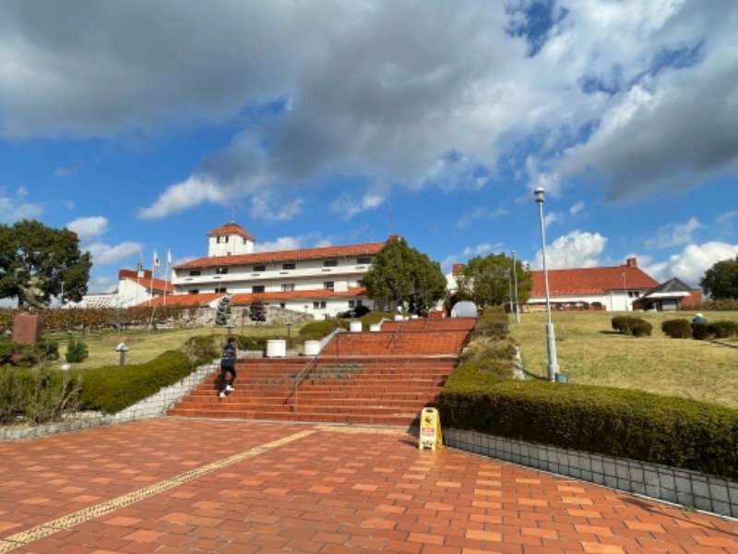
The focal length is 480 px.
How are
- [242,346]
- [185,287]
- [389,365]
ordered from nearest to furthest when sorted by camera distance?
1. [389,365]
2. [242,346]
3. [185,287]

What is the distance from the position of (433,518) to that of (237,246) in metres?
64.7

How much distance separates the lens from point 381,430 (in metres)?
10.5

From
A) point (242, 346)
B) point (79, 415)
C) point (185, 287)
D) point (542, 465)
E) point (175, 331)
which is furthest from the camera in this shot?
point (185, 287)

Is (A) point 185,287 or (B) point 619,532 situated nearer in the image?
(B) point 619,532

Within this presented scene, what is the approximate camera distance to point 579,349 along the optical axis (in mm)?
16062

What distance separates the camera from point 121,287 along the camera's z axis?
65438 millimetres

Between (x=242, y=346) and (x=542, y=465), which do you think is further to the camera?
(x=242, y=346)

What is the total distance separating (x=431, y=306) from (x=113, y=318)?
93.3 feet

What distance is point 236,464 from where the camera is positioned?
24.1 feet

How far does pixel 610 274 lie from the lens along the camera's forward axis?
63.3 m

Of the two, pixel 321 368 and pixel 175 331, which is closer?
pixel 321 368

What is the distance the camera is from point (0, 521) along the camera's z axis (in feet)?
16.1

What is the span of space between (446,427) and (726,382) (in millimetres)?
6215

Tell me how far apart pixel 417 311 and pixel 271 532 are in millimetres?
42573

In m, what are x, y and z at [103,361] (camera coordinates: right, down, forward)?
(-11.21, 3.57, 20.25)

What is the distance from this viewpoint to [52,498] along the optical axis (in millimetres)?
5711

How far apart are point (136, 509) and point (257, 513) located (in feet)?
4.51

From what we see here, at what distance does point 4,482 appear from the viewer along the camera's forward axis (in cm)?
638

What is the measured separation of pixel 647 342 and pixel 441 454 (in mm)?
12098

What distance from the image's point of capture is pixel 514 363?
497 inches

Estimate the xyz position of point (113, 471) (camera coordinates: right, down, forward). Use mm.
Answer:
(-3718, 2830, 6984)

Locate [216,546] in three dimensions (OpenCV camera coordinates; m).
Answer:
(-1.37, 2.42, 4.30)
